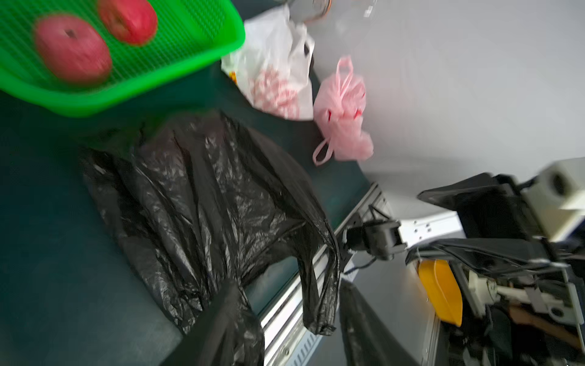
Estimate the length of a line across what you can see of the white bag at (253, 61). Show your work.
True span: about 22.5 cm
Endpoints: (221, 61), (310, 62)
Apparent span = sqrt((310 - 221)^2 + (62 - 61)^2) = 89 px
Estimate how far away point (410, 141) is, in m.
0.686
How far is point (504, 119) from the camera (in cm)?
53.0
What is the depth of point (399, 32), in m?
0.605
